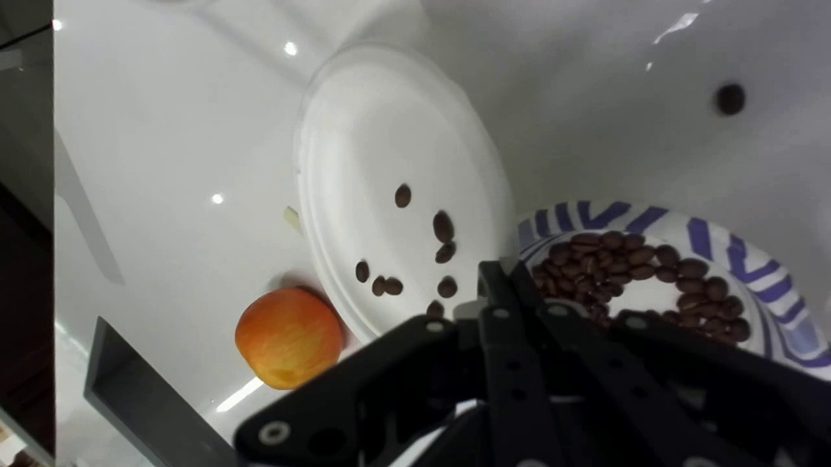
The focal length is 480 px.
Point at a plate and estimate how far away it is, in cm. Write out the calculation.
Location: (390, 149)
Edge pixels: (359, 47), (433, 303)
Size in pixels = √((433 − 359)² + (303 − 47)²) = 266 px
Physical size ≈ 11.3 cm
Distance = focal length × physical size / size in pixels = 480 × 11.3 / 266 = 20.4 cm
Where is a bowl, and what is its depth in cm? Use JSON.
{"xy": [646, 296], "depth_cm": 20.3}
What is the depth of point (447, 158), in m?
0.18
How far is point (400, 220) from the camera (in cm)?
21.8
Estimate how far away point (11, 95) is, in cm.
226.8
